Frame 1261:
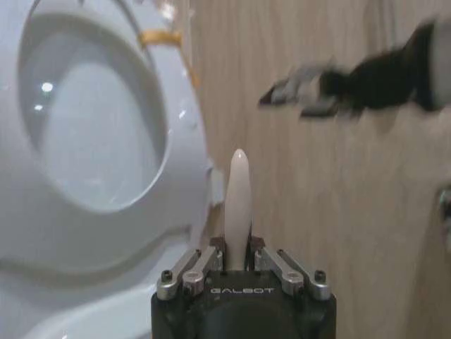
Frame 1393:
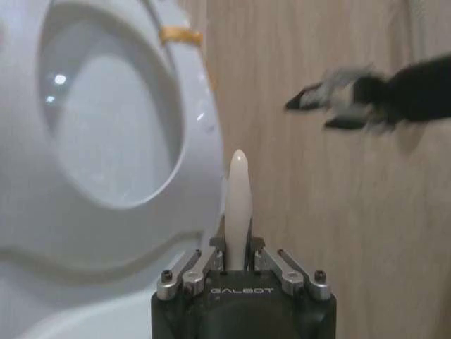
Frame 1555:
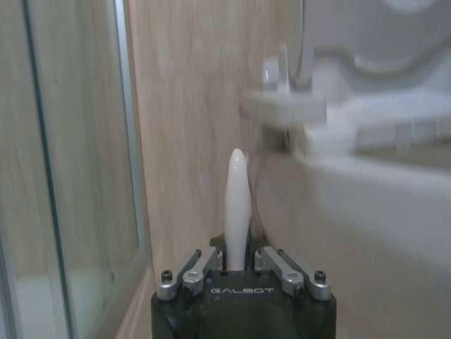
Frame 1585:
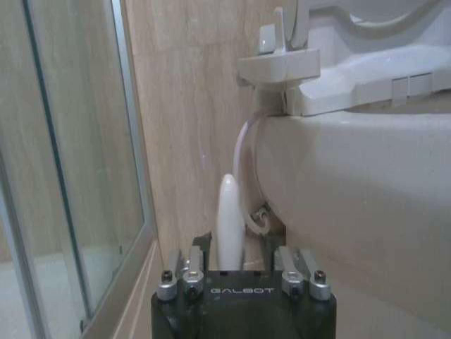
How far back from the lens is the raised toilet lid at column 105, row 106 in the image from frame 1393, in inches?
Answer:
15.8 in
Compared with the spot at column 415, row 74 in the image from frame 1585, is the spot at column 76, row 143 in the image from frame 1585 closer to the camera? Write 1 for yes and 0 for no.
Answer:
0
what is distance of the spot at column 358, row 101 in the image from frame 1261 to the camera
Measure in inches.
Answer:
10.6 in
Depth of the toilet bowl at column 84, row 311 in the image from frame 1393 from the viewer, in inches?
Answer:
12.0 in
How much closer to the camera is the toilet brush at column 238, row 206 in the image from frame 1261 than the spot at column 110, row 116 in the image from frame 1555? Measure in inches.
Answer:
16.5 in
